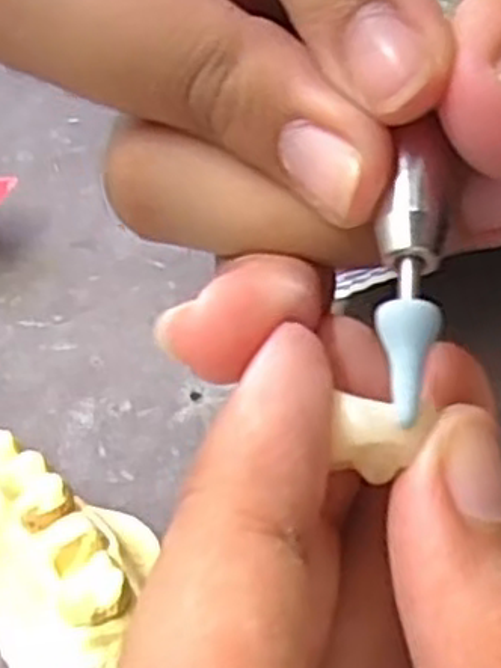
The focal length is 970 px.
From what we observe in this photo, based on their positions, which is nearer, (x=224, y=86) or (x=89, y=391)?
(x=224, y=86)

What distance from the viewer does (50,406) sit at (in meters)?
0.22

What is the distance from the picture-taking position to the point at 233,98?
104mm

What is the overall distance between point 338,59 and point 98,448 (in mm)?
133

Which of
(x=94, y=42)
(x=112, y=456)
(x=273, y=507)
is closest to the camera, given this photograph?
(x=273, y=507)

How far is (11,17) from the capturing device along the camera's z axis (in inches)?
4.24

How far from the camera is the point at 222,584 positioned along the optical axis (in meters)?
0.08

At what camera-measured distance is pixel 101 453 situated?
0.21 metres

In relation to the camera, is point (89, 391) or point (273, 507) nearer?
point (273, 507)

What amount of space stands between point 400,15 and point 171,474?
0.13 meters

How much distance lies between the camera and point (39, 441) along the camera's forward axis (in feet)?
0.71

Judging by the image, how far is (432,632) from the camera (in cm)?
8.8

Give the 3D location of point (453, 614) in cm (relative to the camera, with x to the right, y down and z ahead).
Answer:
(1.8, 2.5, 8.7)

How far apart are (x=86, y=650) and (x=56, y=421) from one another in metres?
0.07

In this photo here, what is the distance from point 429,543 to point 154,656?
0.090 ft

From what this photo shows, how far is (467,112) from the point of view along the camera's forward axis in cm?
9.5

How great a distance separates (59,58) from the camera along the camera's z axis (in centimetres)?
10.9

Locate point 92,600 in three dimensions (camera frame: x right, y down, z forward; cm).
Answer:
(-2.6, 4.4, 16.5)

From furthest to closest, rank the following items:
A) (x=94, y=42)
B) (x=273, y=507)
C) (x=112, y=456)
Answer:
1. (x=112, y=456)
2. (x=94, y=42)
3. (x=273, y=507)

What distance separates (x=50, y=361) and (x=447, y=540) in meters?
0.15

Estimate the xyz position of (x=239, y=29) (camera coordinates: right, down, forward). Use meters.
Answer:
(-0.001, -0.033, 0.104)

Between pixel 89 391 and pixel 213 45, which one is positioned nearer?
pixel 213 45

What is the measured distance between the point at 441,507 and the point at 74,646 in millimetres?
94
